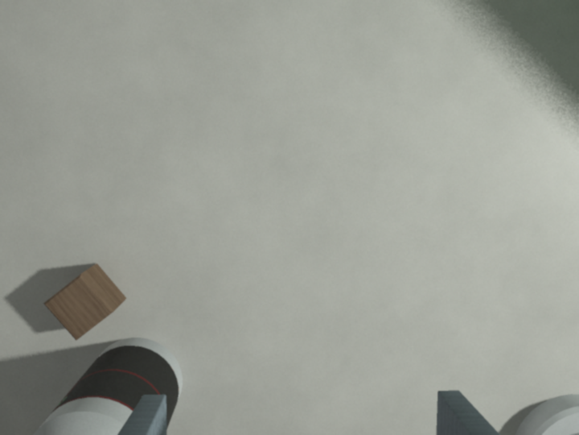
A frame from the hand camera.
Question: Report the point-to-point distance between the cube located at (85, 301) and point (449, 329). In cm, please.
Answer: 25.5

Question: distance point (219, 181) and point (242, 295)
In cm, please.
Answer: 8.3

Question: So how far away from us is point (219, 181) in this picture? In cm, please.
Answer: 35.5

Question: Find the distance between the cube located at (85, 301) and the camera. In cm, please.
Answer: 33.1

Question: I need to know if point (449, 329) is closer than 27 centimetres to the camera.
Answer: No.

